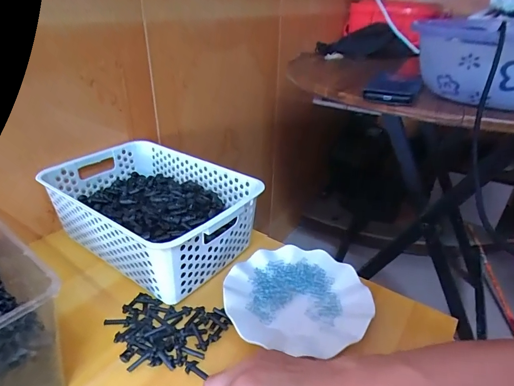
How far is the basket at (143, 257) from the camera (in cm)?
55.3
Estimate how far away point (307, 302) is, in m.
0.454
